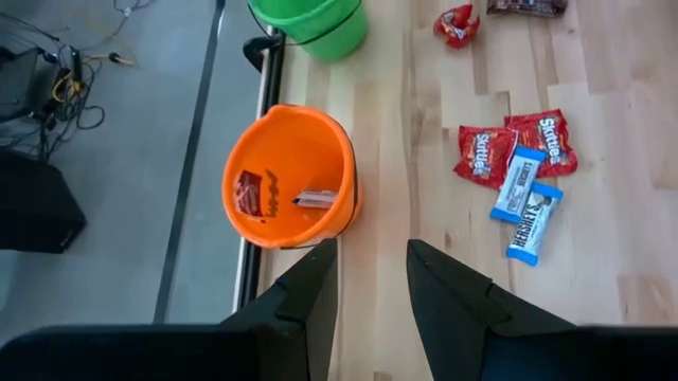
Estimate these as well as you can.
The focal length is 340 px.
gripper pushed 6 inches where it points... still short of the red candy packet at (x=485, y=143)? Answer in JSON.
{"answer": true}

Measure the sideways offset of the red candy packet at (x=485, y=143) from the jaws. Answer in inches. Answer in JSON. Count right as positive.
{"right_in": 6.7}

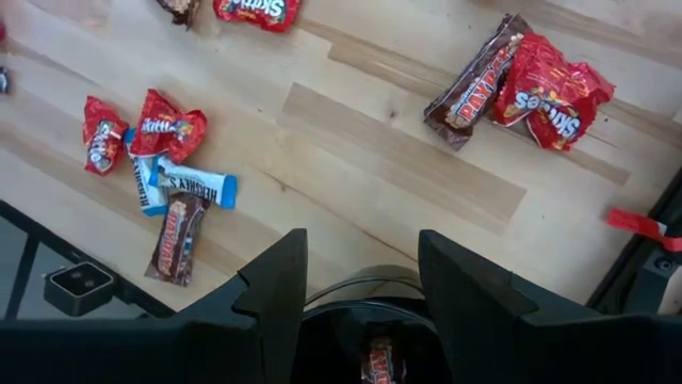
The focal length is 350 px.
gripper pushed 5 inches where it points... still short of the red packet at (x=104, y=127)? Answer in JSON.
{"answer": true}

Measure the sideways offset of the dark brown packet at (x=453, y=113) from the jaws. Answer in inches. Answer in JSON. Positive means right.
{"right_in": 3.0}

